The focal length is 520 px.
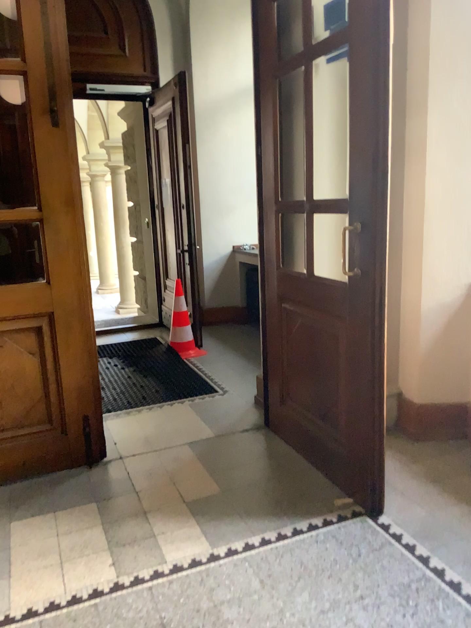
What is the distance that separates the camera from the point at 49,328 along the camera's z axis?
276 centimetres

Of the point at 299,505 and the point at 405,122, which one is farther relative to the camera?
the point at 405,122

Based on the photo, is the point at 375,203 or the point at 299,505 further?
the point at 299,505

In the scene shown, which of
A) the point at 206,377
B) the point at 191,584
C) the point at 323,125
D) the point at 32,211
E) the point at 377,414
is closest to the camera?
the point at 191,584

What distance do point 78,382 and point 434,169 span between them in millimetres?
2296

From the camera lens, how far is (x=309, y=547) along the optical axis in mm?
2201

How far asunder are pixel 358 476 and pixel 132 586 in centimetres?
114

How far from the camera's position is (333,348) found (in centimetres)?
256

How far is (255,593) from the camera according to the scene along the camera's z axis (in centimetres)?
195

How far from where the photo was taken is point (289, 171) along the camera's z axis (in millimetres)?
2918

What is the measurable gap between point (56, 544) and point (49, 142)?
1.90 meters

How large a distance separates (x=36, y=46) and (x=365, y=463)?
2548mm

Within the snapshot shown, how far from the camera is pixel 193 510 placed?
2484mm

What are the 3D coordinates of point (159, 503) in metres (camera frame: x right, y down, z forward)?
(-0.37, 0.96, 2.56)

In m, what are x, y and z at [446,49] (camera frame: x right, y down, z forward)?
(1.12, -1.37, 2.76)

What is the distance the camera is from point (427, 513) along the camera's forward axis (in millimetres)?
2406

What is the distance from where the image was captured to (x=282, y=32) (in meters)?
2.93

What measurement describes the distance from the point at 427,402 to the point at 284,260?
4.03 feet

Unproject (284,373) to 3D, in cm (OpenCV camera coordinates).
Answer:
(30, 40, 314)

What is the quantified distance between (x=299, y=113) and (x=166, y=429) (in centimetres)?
212

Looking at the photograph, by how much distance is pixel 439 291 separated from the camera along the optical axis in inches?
117

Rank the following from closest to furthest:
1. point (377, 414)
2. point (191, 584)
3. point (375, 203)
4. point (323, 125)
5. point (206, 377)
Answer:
point (191, 584)
point (375, 203)
point (377, 414)
point (323, 125)
point (206, 377)

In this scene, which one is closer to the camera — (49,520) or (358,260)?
(358,260)
